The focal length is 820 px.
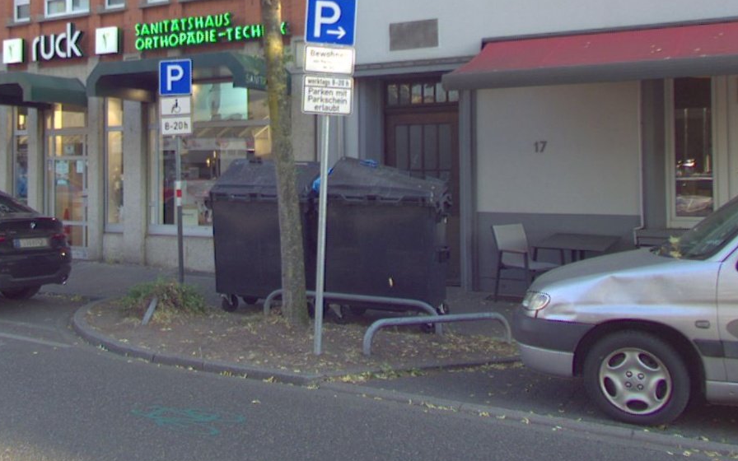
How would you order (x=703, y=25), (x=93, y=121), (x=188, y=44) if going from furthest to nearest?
(x=93, y=121) > (x=188, y=44) > (x=703, y=25)

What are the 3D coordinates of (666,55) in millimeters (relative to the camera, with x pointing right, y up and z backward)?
(2582, 1526, -7857)

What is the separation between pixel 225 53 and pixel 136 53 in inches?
111

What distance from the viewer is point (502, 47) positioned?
32.4ft

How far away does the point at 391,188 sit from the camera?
822cm

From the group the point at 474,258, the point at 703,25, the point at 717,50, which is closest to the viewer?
the point at 717,50

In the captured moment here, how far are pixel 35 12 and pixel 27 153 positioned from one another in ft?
8.45

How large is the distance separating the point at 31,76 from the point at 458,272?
22.3 ft

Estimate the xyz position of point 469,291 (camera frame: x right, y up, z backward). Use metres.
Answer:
(1.16, -0.70, -10.66)

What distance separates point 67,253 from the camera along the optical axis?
910 cm

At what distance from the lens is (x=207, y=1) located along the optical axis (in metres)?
11.8

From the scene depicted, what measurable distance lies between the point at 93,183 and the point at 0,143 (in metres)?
2.28

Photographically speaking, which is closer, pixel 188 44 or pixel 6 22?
pixel 188 44

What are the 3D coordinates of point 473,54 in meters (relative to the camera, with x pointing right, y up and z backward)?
(1.25, 2.11, -10.43)

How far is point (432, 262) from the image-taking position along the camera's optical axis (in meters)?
8.05

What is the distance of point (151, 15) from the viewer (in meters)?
12.2

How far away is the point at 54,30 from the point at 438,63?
6.76 m

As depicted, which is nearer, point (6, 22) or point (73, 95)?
point (73, 95)

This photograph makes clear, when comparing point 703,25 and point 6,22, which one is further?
point 6,22

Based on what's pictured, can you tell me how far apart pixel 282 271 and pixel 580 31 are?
4.32m

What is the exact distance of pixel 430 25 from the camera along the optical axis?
10.7m

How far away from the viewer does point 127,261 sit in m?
12.5

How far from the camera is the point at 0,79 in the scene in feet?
38.3
